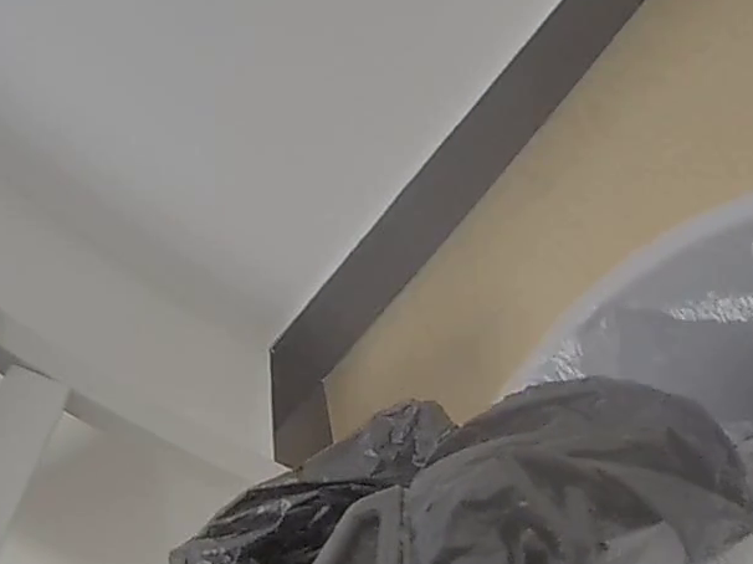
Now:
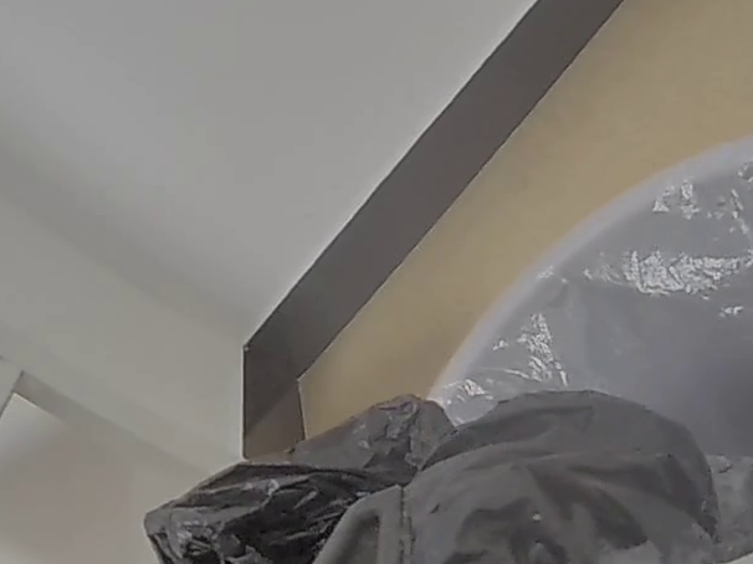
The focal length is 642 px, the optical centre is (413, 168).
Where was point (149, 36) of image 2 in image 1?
[174, 46]
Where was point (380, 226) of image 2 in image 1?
[404, 230]
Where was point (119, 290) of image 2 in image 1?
[148, 296]
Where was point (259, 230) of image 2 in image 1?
[284, 236]
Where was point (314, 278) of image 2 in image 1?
[339, 282]
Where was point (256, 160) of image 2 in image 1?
[281, 167]
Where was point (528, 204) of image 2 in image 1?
[551, 209]
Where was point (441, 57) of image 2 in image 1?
[463, 63]
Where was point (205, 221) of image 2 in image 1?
[231, 228]
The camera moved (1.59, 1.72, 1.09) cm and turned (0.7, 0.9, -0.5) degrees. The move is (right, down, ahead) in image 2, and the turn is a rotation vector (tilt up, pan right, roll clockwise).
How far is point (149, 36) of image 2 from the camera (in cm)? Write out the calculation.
Match in image 1: (174, 46)
Lens distortion: too large to triangulate
Depth ≈ 70.9 cm
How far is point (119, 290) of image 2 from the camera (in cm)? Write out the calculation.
Match in image 1: (148, 296)
Lens distortion: too large to triangulate
Depth ≈ 73.6 cm
